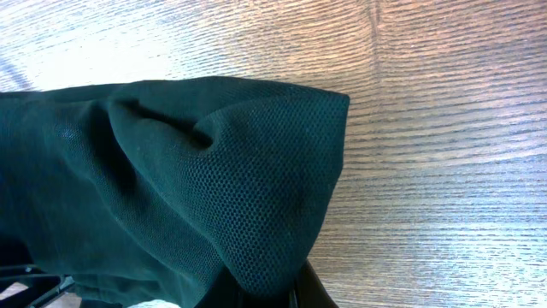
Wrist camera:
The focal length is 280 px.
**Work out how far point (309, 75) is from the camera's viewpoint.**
Roughly 142 mm.

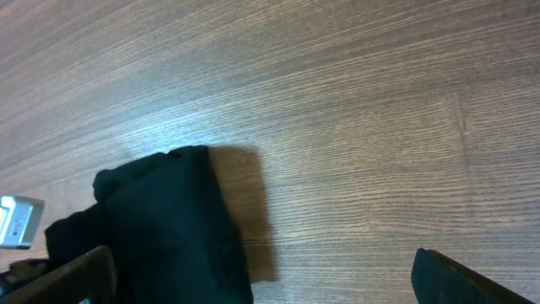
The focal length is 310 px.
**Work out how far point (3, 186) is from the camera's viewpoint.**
Roughly 447 mm.

